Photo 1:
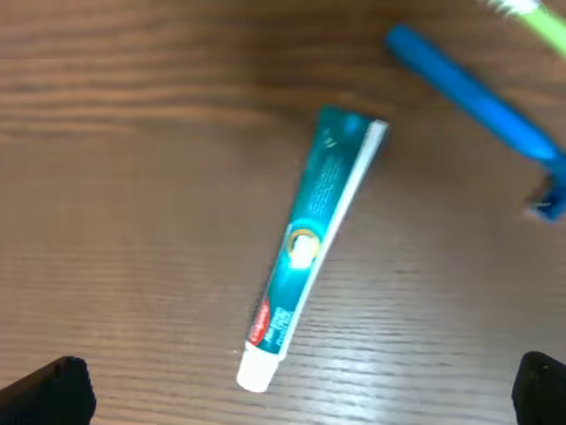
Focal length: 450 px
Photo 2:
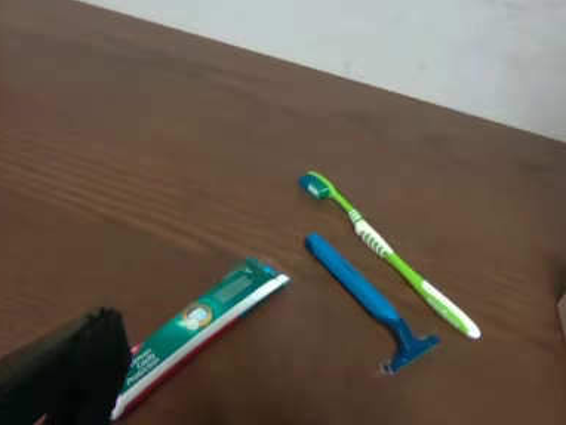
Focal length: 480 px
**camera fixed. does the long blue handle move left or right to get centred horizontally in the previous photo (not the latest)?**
Left.

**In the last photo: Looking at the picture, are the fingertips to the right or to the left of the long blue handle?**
Left.

